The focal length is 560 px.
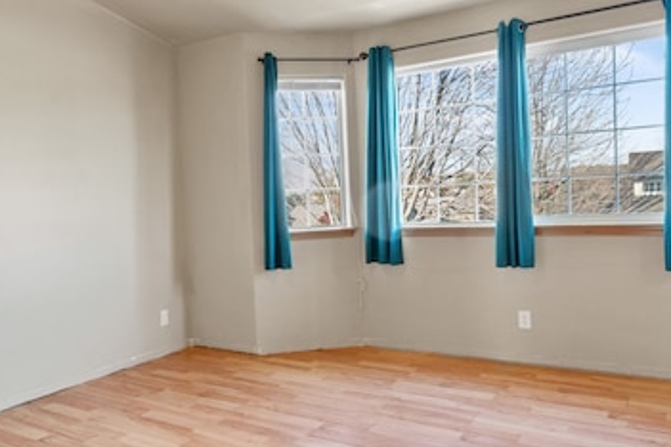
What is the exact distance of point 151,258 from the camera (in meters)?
4.26

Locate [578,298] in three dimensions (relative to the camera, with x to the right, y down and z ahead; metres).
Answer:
(1.54, 0.47, 3.83)

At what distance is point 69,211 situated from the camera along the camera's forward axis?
11.9 ft

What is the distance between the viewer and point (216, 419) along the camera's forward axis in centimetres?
310

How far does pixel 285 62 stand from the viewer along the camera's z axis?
429cm

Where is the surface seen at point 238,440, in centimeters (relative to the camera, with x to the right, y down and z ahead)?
(-50, 107, 284)

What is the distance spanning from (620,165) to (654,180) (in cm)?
21

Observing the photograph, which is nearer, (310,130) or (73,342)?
(73,342)

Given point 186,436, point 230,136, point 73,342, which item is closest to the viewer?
point 186,436

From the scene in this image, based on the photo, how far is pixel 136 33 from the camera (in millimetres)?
4092

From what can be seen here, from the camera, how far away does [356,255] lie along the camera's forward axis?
452cm

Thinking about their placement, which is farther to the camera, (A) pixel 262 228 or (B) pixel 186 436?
(A) pixel 262 228

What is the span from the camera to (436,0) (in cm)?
381

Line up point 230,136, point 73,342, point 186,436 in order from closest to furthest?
point 186,436, point 73,342, point 230,136

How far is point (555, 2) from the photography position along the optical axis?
372cm

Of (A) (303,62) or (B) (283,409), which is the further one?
(A) (303,62)

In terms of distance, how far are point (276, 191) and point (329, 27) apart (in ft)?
4.40

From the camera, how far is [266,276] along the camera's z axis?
14.2 ft

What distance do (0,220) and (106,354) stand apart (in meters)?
1.22

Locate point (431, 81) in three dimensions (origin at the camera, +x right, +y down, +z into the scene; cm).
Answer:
(71, -109, 429)

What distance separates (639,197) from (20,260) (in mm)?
3882

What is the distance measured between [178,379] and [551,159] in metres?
2.93

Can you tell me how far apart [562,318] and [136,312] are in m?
2.97
